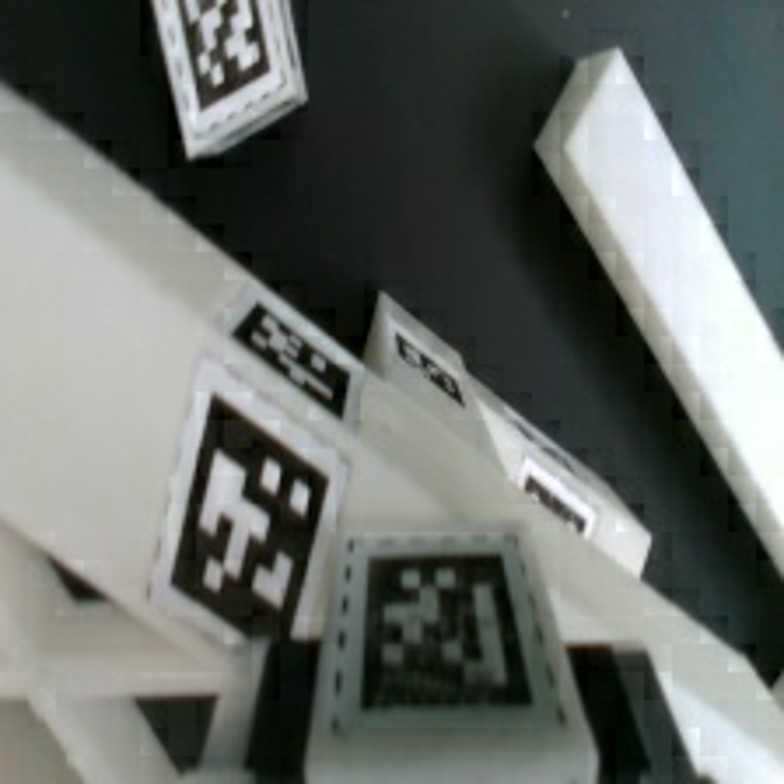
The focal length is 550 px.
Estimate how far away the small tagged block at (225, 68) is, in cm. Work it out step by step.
True span ~ 3.2 cm
Opposite edges: (171, 79), (295, 56)
Apparent span = sqrt((295 - 171)**2 + (79 - 56)**2) = 126 px
Depth = focal length * true span / apparent span = 550 * 3.2 / 126 = 14.0 cm
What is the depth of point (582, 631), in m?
0.094
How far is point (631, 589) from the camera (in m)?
0.108
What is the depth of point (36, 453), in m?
0.084
